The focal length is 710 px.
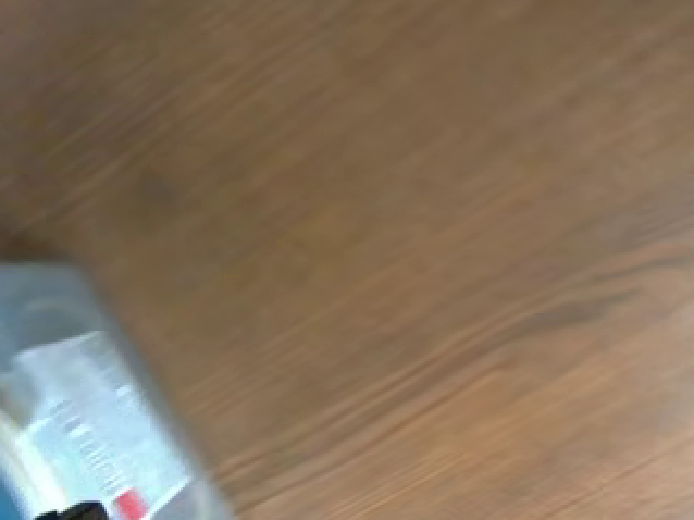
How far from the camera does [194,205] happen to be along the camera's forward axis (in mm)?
352

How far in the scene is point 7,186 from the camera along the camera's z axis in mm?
373

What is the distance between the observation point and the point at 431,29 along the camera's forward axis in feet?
1.04

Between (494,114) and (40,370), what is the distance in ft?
0.70

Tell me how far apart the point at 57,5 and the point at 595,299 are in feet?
0.94

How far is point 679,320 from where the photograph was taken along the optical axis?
0.30 meters

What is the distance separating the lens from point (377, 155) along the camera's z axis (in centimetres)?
32.9

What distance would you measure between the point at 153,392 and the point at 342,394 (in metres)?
0.09

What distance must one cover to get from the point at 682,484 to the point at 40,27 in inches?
14.66

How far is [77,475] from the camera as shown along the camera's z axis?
27.1 cm

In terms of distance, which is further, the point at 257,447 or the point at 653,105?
the point at 257,447

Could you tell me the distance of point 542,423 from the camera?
0.32 metres

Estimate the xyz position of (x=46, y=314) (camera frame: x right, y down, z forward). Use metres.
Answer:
(-0.127, 0.024, 0.327)

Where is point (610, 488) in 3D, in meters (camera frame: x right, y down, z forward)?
(0.125, 0.108, 0.316)

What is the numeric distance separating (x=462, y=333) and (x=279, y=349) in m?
0.09

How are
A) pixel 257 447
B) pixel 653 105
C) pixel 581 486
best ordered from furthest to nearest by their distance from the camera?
pixel 257 447, pixel 581 486, pixel 653 105

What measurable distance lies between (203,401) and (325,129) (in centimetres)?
14.6

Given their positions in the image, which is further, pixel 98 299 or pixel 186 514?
pixel 98 299

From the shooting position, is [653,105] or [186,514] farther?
[186,514]

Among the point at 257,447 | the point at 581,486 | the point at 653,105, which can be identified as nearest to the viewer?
the point at 653,105

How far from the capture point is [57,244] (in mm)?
369

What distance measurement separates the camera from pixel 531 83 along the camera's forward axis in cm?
30.9

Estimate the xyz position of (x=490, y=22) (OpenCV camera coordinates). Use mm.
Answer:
(65, -106, 311)
